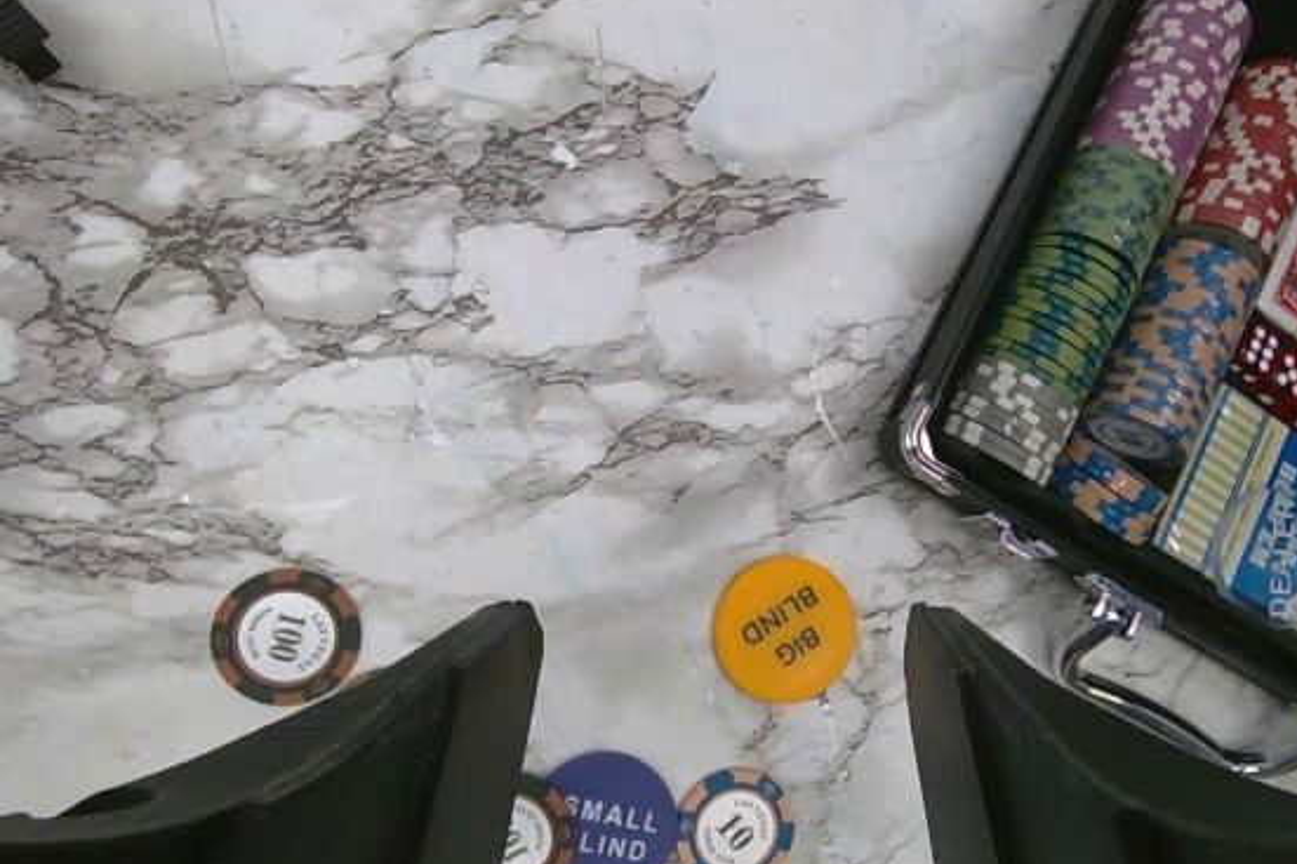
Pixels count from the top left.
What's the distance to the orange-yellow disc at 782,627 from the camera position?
12.1 in
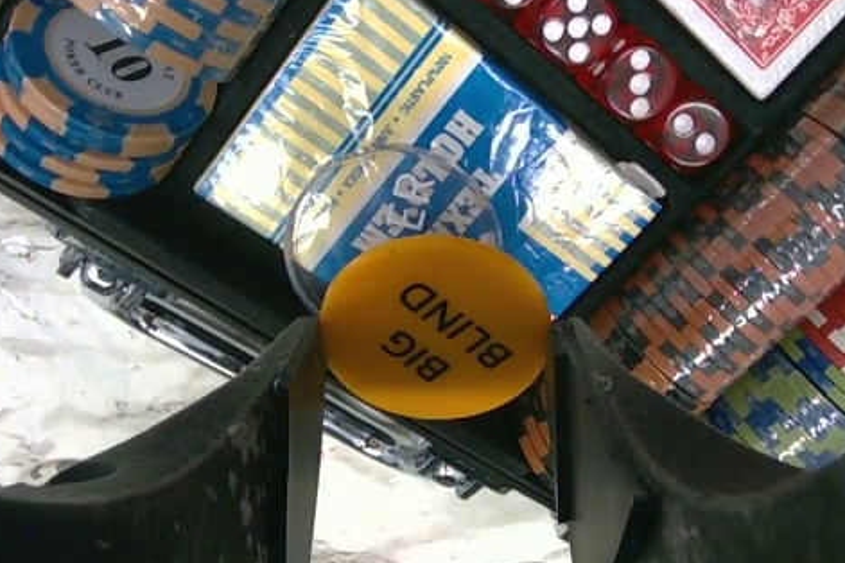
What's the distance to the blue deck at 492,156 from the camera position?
6.4 in
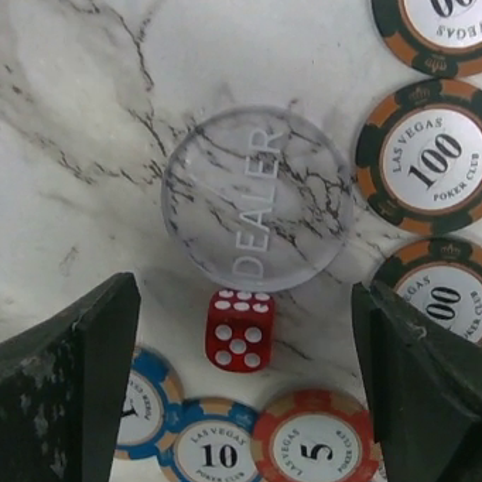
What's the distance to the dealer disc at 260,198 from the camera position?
5.8 in
